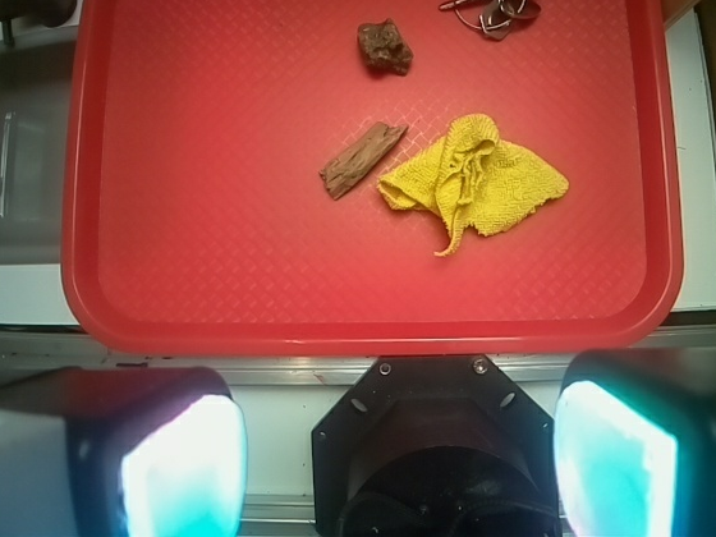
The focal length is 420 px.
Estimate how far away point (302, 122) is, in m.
0.287
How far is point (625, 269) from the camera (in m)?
0.277
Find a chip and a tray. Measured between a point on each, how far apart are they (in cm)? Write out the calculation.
Chip: pixel (359, 157), depth ≈ 27.2 cm
Tray: pixel (188, 243), depth ≈ 28.1 cm
Offset across the image ≈ 12.9 cm
Depth offset = 28.1 - 27.2 = 0.9 cm
Straight-line distance = √(offset across the image² + depth offset²) = √(12.9² + 0.9²) = 12.9 cm
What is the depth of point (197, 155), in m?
0.285
